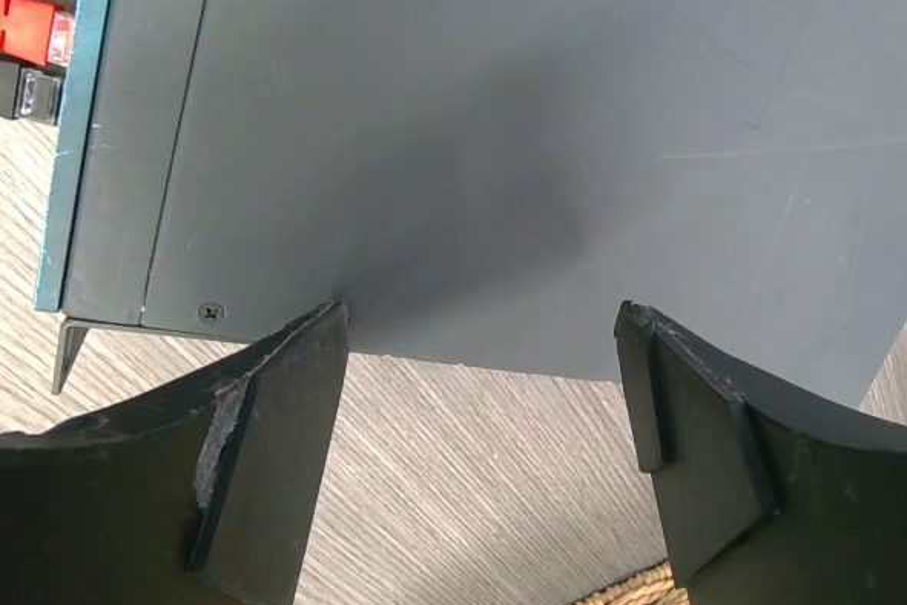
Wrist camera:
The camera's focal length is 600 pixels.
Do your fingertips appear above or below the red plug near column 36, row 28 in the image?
Below
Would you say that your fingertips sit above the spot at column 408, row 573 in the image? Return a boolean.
True
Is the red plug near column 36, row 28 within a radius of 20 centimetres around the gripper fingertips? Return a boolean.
True
